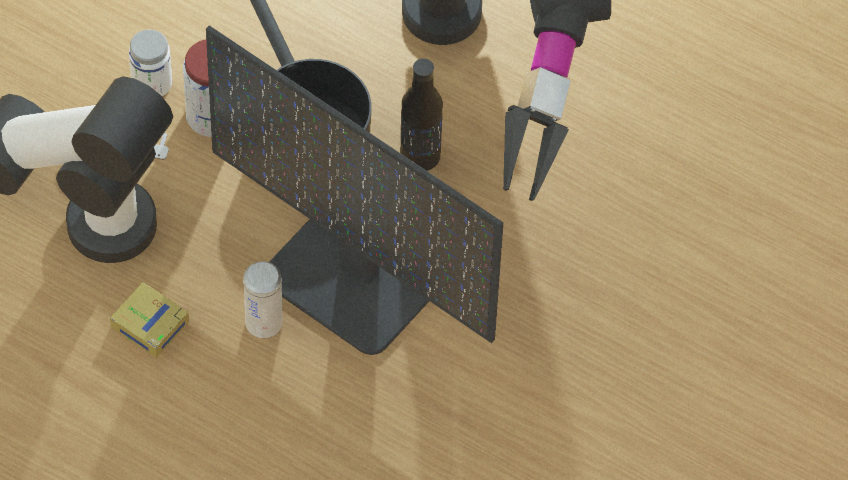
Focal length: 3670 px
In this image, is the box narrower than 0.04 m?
no
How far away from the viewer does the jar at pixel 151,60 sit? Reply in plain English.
It's about 5.37 m away.
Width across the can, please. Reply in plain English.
0.05 m
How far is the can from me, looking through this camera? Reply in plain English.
Around 5.15 m.
